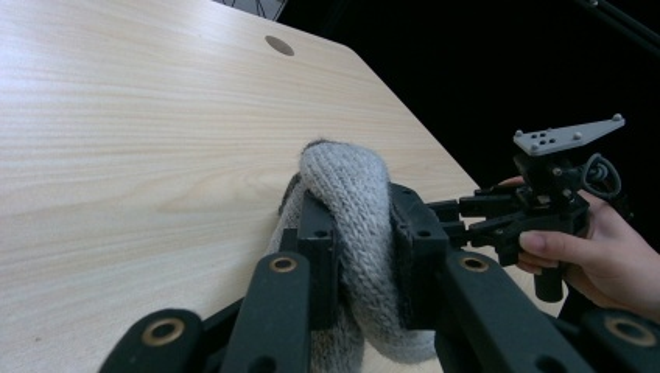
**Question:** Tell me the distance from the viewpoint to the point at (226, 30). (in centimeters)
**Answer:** 45 cm

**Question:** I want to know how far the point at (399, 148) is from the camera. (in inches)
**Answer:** 20 in

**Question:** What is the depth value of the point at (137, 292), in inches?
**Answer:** 7 in

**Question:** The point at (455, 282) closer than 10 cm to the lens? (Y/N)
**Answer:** Y

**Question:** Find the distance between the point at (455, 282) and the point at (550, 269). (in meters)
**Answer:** 0.30 m

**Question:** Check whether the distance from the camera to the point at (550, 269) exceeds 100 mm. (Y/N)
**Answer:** Y

